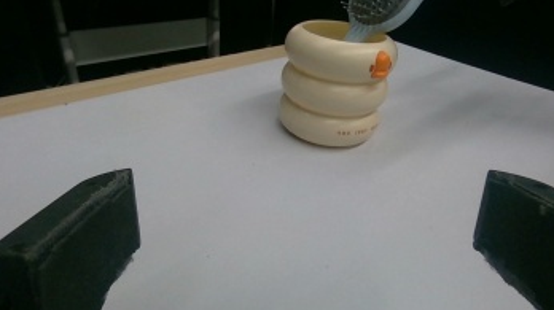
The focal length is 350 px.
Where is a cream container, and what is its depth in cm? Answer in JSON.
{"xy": [335, 70], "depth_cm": 28.7}
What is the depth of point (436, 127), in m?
0.399
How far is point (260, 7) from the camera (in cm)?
207.3
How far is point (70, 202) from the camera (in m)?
0.066
